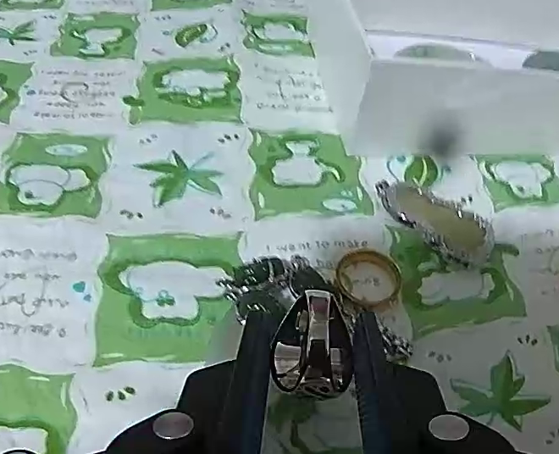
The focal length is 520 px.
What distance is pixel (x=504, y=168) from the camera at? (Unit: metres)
around 0.205 metres
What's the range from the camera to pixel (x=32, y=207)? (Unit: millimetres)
around 165 millimetres
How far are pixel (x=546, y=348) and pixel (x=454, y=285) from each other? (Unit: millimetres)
around 38 millimetres
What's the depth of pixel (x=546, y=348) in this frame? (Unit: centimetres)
around 15.1 centimetres
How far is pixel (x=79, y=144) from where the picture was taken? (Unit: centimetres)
around 18.7 centimetres
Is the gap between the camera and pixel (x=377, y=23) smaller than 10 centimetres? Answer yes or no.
no
